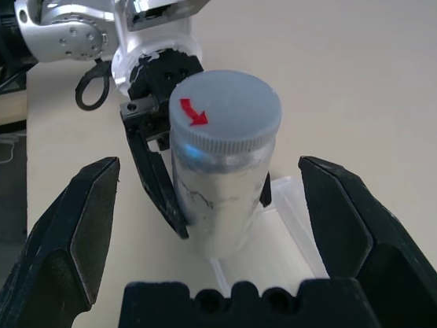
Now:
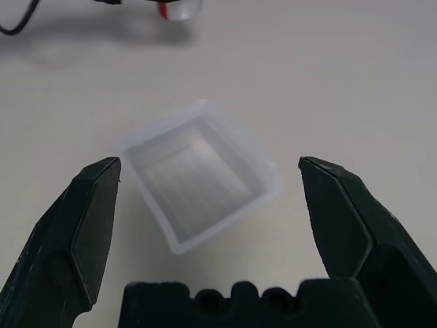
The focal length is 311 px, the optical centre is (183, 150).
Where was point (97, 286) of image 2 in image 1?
on the gripper
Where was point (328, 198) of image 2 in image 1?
on the gripper
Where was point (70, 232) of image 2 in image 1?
on the gripper
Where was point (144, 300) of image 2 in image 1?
on the gripper
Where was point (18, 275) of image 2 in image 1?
on the gripper
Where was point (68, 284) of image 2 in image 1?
on the gripper
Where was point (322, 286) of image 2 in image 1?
on the gripper
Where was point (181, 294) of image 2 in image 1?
on the gripper
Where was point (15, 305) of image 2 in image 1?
on the gripper
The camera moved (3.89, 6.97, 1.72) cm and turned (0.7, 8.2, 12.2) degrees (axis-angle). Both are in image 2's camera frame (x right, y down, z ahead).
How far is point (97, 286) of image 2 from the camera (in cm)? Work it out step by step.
Same point in image 1: it moves with the camera, so can't triangulate
Depth ≈ 8.9 cm
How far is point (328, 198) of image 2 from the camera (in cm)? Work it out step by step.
Same point in image 1: it moves with the camera, so can't triangulate
Depth ≈ 10.0 cm
